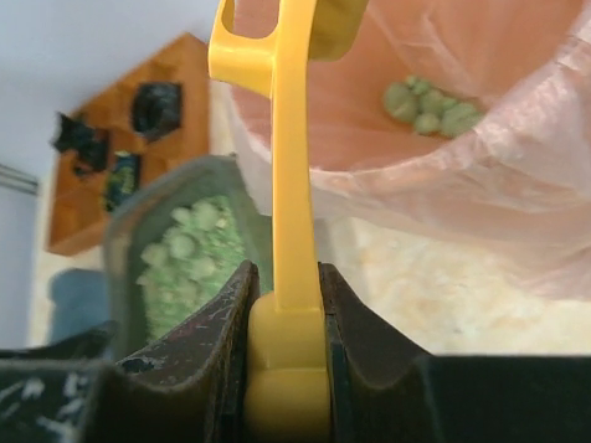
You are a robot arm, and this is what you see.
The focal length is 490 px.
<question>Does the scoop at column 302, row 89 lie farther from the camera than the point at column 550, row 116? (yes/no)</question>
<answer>no</answer>
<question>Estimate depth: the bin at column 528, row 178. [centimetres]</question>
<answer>~21.3 centimetres</answer>
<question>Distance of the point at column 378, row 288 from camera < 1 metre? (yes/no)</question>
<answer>yes</answer>
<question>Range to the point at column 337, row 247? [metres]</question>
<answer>~0.523 metres</answer>
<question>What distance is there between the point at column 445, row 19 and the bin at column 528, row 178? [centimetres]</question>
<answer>~20.8 centimetres</answer>
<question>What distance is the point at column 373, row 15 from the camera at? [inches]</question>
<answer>~14.4 inches</answer>
